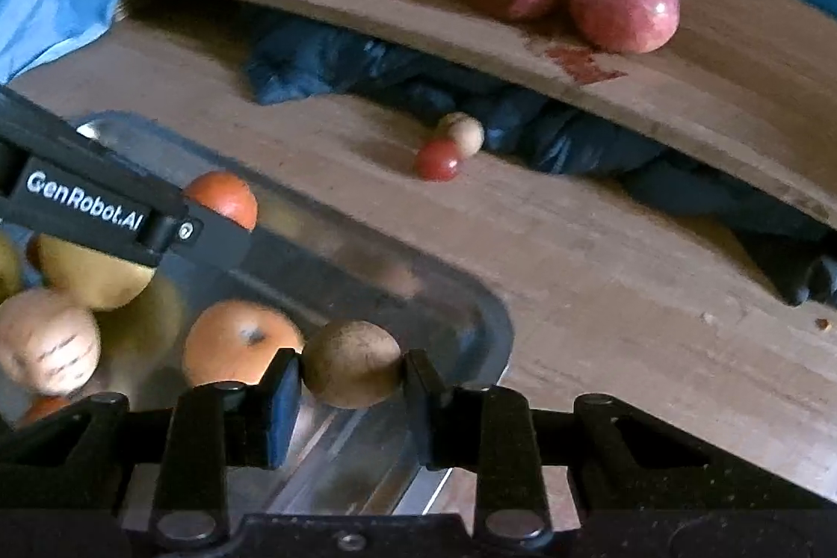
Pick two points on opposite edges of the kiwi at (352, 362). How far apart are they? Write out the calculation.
Real span: about 2.3 cm
Endpoints: (352, 320), (352, 408)
Span in pixels = 408 - 320 = 88 px
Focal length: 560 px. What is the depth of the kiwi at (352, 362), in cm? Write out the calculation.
Depth = focal length * real span / span in pixels = 560 * 2.3 / 88 = 14.6 cm
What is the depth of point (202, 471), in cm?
6.7
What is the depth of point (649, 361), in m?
0.24
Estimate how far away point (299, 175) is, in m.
0.33
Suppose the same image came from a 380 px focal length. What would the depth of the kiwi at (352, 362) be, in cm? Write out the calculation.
Depth = focal length * real span / span in pixels = 380 * 2.3 / 88 = 9.9 cm
